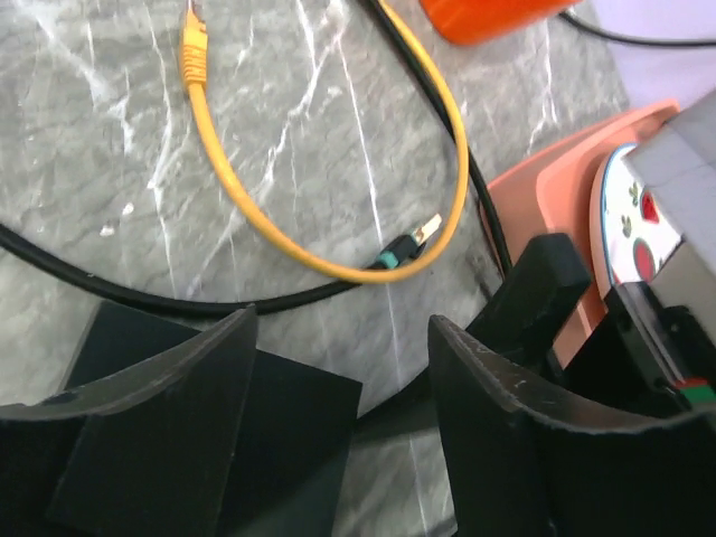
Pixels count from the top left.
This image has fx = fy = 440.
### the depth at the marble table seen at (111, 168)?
0.159 m

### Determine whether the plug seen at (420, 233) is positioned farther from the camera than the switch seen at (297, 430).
yes

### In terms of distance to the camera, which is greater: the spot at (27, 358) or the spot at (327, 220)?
the spot at (327, 220)

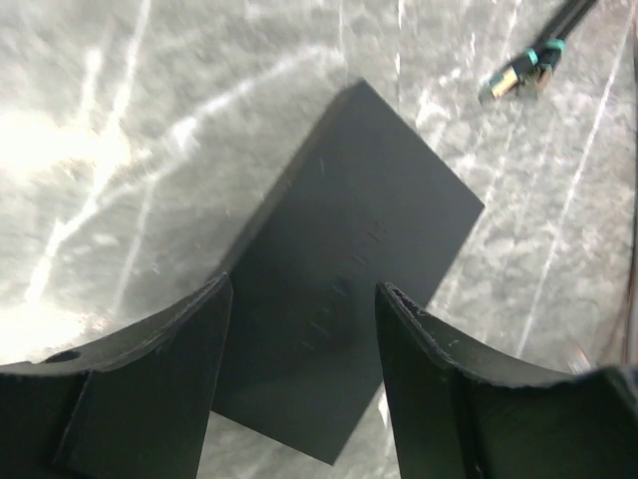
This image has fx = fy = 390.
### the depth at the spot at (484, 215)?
0.250 m

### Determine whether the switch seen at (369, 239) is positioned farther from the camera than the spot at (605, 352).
no

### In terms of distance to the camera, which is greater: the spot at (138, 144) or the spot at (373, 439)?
the spot at (373, 439)

